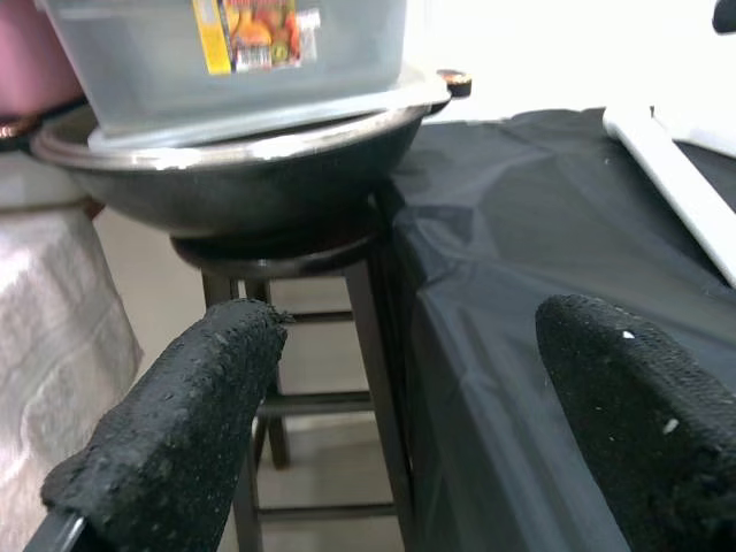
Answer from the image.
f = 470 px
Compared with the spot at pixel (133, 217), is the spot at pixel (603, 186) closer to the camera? no
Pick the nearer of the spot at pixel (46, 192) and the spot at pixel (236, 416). the spot at pixel (236, 416)
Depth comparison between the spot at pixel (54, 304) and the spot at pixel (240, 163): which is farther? the spot at pixel (54, 304)
